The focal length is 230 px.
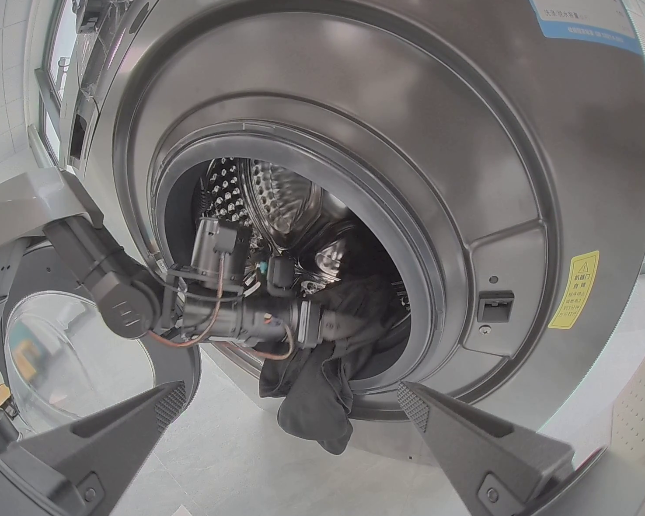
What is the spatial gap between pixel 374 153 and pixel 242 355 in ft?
1.258

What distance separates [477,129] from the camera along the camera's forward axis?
0.082m

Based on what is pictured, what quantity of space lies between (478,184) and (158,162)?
0.794 ft

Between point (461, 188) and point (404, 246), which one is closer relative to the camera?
point (461, 188)

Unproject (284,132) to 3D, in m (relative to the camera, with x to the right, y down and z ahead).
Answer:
(-0.019, -0.069, 0.114)

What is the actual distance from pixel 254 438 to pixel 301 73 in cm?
66.4

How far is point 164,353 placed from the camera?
0.981 feet

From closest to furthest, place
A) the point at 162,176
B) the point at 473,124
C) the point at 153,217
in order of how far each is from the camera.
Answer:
the point at 473,124 < the point at 162,176 < the point at 153,217

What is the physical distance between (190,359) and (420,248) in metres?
0.395

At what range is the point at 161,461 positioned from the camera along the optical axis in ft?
1.357

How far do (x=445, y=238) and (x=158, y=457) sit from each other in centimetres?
88.9

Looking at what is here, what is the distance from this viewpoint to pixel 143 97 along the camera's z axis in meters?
0.128

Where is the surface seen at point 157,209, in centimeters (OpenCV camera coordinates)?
(-17.4, -5.5, 20.2)

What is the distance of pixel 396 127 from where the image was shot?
9.7cm

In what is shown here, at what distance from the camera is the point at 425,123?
0.297ft

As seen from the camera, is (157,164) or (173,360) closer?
(157,164)

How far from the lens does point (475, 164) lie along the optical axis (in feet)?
0.300

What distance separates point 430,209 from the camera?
11.3 cm

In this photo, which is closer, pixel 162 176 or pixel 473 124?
pixel 473 124

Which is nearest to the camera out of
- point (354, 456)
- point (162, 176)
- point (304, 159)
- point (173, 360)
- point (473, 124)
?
point (473, 124)

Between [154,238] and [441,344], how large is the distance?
350mm

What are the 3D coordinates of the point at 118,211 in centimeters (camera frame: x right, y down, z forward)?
(-27.9, -7.0, 23.7)

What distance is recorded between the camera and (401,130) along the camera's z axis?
9.7 centimetres
